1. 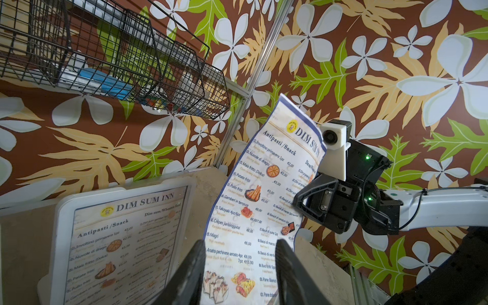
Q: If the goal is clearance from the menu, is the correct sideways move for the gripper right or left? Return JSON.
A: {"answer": "right"}
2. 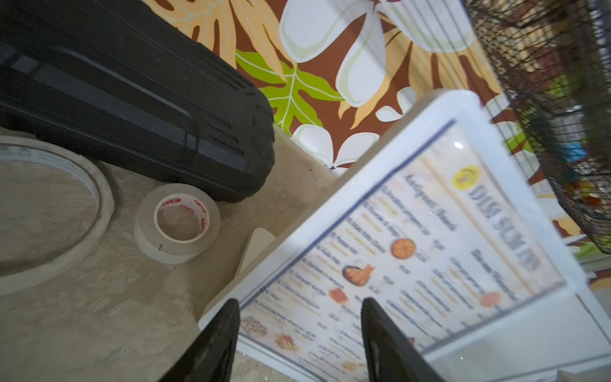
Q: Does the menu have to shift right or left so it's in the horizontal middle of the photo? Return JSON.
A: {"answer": "left"}
